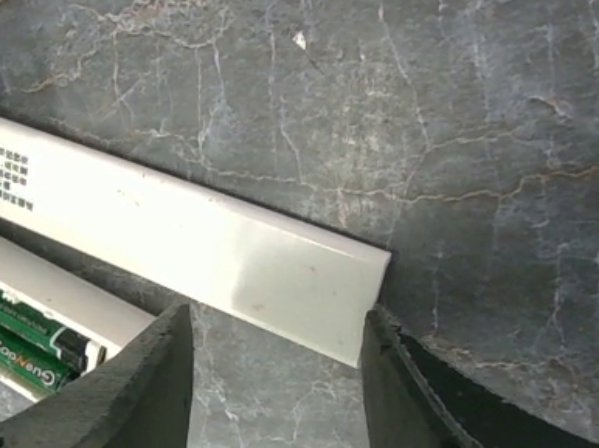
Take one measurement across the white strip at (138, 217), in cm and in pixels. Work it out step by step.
Physical span ~ 2.8 cm
Edges: (120, 268), (155, 171)
Span in pixels = sqrt((155 - 120)**2 + (268 - 171)**2) = 103 px
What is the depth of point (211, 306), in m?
0.168
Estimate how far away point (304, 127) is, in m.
0.151
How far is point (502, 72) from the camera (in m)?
0.130
